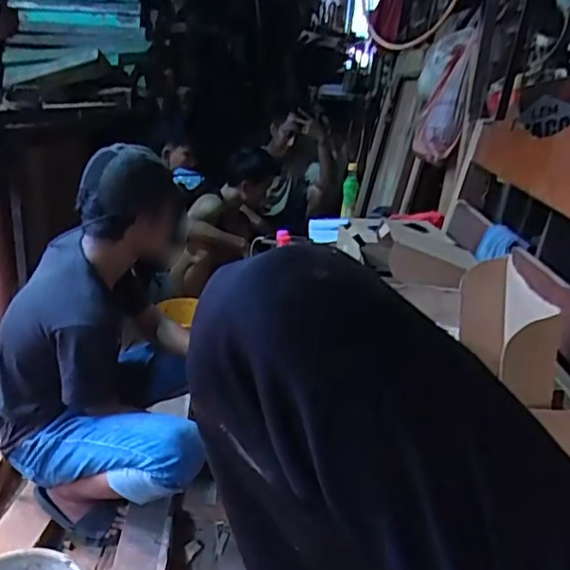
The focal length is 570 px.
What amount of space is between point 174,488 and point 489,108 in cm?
128.2

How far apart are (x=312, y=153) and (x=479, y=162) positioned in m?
1.256

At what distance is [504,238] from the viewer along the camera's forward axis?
4.694 ft

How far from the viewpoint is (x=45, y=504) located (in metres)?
1.273

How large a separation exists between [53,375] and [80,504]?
1.184 ft

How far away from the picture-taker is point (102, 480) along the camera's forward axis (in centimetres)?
114.5

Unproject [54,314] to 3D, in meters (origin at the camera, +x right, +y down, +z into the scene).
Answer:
(-0.485, 0.066, 1.121)

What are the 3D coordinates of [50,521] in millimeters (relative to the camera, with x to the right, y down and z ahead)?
(-583, 587, 1255)

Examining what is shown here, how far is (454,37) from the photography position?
1740 millimetres

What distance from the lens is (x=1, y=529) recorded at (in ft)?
3.846

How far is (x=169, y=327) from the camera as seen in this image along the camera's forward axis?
1448 mm

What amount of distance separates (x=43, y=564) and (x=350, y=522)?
95.7 cm

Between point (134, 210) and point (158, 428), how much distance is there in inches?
18.66

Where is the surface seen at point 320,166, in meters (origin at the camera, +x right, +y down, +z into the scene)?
(0.130, -0.531, 2.937)

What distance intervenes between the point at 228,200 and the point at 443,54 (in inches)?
40.58

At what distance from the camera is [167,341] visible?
143.7cm

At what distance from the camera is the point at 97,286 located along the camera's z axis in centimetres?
116.2

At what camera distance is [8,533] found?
46.31 inches
